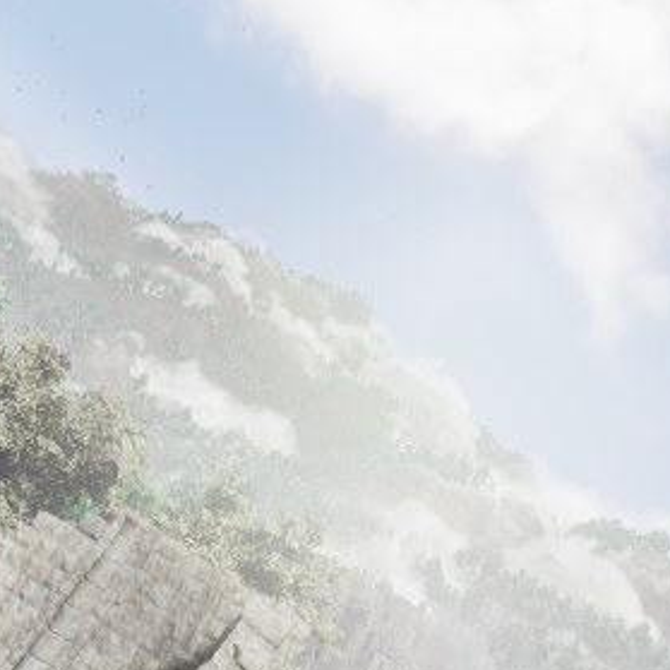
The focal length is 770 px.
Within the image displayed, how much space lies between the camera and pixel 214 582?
23162 millimetres

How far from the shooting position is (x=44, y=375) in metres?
30.6

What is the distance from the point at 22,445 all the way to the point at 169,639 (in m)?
8.23

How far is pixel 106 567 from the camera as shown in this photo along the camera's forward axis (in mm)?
22790

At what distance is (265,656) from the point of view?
12931mm

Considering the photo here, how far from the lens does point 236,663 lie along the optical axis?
40.8 ft

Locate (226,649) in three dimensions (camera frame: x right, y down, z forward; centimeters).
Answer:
(-131, 423, 1247)

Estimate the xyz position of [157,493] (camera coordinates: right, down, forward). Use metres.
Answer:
(-6.86, 6.03, 36.09)

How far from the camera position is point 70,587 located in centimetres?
2290

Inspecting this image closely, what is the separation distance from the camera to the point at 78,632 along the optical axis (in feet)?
74.2

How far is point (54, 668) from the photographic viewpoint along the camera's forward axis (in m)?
22.4

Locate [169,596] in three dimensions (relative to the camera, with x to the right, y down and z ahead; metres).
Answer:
(-3.93, 6.44, 23.07)

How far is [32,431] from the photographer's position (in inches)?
1126
